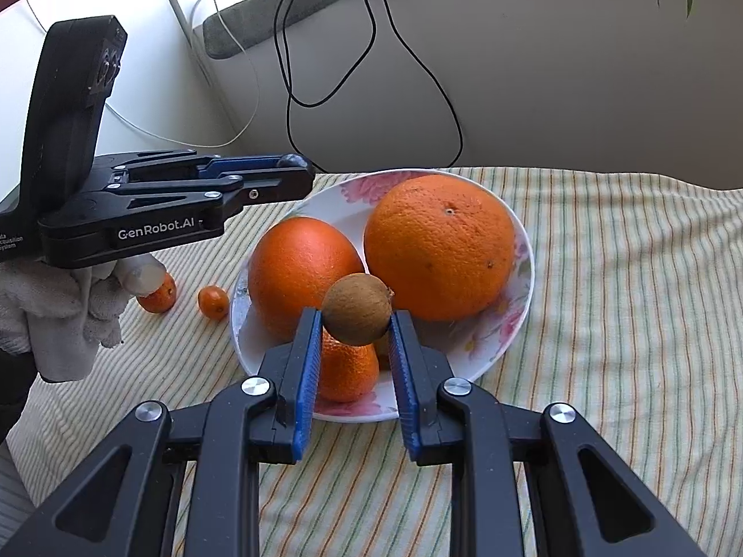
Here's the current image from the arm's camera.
Q: is the kiwi at (356, 309) thinner than 0.5 in across
A: no
Q: the depth at the flowered plate?
A: 6.0 in
Q: Can you estimate how far the kiwi at (356, 309) is from the flowered plate at (474, 343)?
A: 2.8 in
Q: Could you estimate how far the kiwi at (356, 309) is from the camera?
A: 4.5 in
